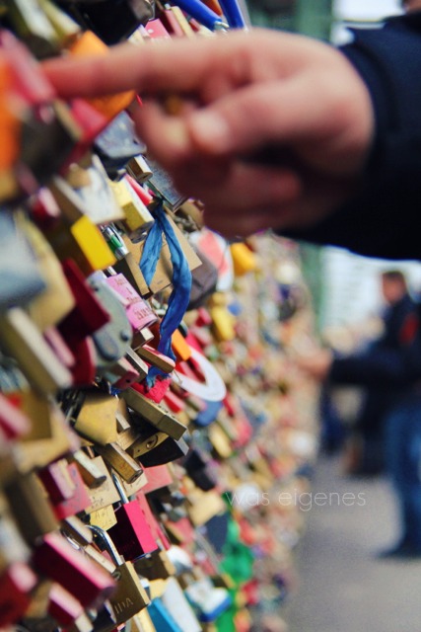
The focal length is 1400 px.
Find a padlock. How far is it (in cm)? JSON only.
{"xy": [112, 330], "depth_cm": 84.9}
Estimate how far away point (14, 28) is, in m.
0.75
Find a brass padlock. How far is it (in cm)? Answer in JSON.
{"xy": [98, 418], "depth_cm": 93.0}
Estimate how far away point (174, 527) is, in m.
1.29
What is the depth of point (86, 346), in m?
0.79
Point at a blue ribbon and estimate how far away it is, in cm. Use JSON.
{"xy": [176, 281], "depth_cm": 102.4}
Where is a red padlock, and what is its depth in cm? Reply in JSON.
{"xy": [131, 527], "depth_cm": 102.6}
